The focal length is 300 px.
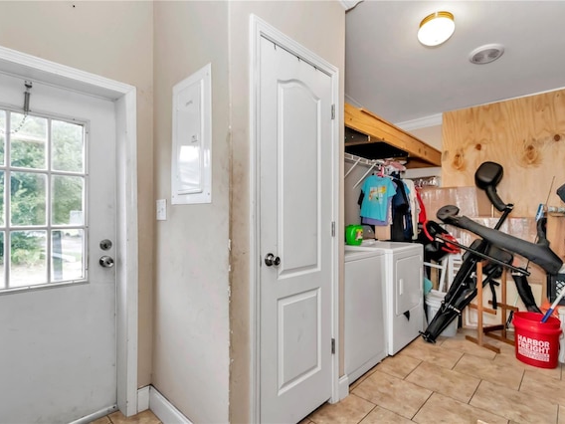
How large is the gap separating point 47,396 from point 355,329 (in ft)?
6.00

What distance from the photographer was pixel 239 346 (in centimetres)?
135

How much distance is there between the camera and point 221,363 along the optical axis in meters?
1.36

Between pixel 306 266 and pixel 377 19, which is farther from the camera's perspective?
pixel 377 19

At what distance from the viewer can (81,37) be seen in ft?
5.09

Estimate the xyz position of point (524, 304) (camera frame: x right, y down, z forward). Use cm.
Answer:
(237, 90, 292)

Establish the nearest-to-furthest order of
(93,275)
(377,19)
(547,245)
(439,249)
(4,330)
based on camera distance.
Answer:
(4,330) < (93,275) < (377,19) < (547,245) < (439,249)

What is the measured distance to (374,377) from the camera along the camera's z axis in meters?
2.16

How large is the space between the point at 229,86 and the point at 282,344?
50.4 inches

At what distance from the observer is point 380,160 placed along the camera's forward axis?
10.7 feet

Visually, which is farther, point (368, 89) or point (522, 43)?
point (368, 89)

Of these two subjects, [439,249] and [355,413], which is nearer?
[355,413]

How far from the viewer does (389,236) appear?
10.4 feet

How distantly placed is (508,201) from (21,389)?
428 centimetres

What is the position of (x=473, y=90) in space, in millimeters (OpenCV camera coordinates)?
(1976, -1257, 3077)

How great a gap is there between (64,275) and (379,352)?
223 cm

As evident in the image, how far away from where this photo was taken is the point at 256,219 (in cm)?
141

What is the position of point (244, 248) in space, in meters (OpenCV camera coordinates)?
(-0.18, 0.17, 1.37)

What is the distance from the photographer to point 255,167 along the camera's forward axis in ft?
4.59

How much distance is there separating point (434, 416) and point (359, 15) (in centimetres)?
257

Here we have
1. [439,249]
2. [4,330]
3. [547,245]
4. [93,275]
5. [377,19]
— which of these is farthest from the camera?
[439,249]

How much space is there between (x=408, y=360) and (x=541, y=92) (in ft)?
9.94

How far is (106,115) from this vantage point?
1.76 meters
